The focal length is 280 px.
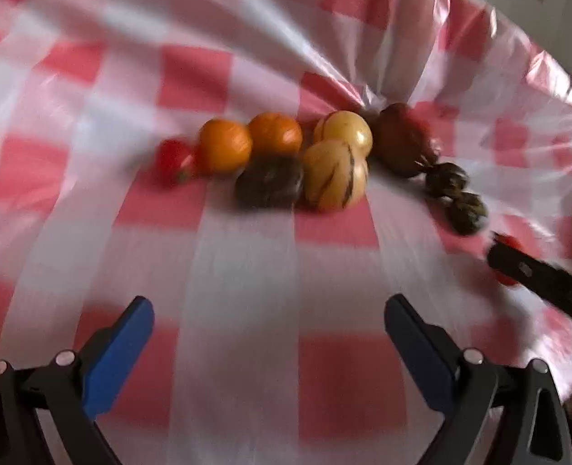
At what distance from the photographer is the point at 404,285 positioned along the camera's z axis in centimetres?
16.0

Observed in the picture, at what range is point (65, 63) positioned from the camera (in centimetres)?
14.0

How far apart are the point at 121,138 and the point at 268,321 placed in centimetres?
16.6

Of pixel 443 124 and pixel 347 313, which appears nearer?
pixel 347 313

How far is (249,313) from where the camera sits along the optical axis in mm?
135

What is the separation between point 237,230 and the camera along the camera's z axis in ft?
0.540

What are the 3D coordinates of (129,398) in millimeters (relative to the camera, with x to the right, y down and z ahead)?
(-70, 77, 96)

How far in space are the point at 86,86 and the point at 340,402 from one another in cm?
25.7

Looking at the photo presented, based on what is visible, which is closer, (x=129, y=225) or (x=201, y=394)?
(x=201, y=394)

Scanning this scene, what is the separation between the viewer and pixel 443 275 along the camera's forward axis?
6.67 inches

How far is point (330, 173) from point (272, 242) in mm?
53

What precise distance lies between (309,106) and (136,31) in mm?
157

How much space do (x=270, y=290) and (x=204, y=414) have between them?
72 millimetres

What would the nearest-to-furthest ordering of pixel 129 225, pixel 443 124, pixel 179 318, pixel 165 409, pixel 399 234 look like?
pixel 165 409, pixel 179 318, pixel 129 225, pixel 399 234, pixel 443 124

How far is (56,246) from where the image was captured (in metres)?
0.132

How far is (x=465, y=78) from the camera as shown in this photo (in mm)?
190

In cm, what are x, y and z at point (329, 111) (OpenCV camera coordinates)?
(3.8, -10.2, 22.0)

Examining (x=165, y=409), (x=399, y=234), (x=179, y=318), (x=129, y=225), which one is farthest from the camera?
(x=399, y=234)

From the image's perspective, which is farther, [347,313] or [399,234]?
[399,234]

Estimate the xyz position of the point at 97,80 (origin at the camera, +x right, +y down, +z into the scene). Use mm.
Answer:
(-149, -121, 160)

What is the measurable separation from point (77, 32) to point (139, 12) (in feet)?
0.203

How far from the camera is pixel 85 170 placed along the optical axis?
0.163m

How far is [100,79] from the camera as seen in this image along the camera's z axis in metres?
0.163
